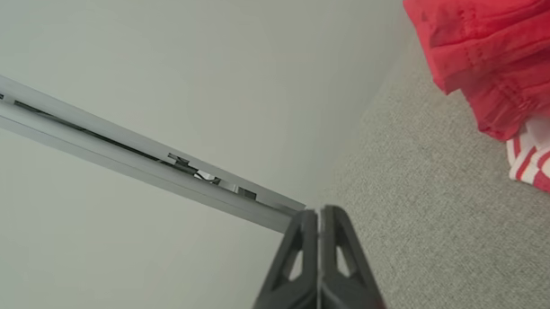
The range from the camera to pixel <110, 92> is 70.1 centimetres.
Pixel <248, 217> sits 80.7 centimetres from the camera.
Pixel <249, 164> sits 76.8 centimetres from the camera.
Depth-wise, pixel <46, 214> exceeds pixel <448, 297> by 55.0 centimetres.
